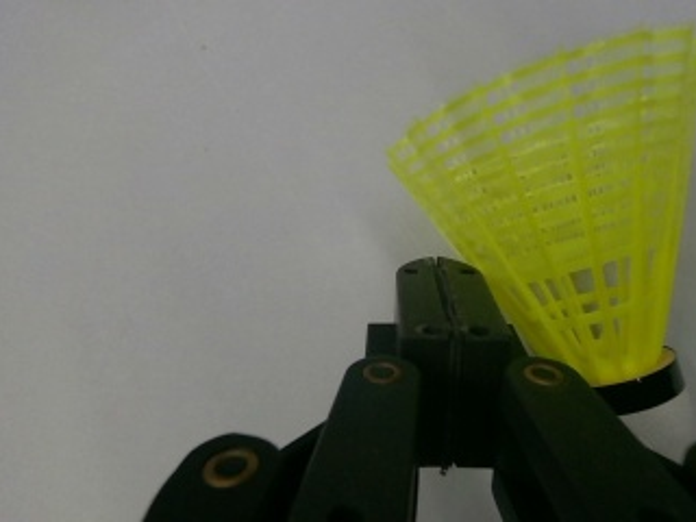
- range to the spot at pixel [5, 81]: 18 centimeters.
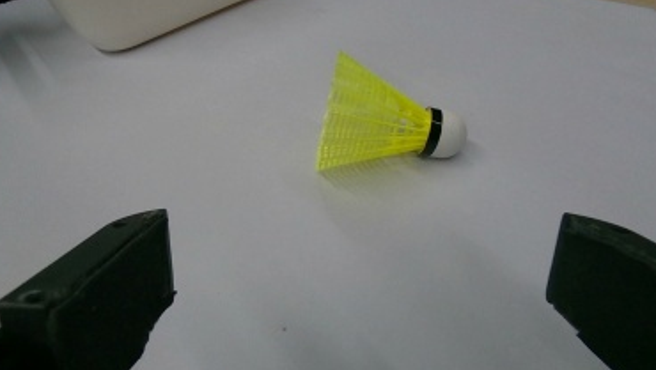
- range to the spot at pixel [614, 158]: 20 centimeters.
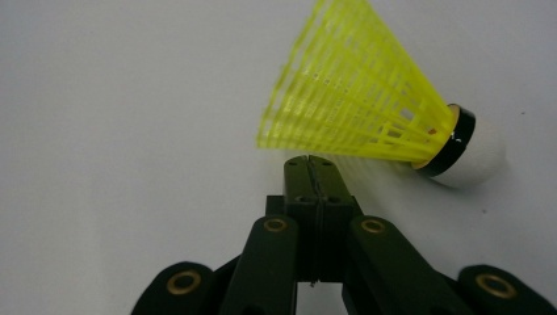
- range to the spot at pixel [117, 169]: 13 centimeters.
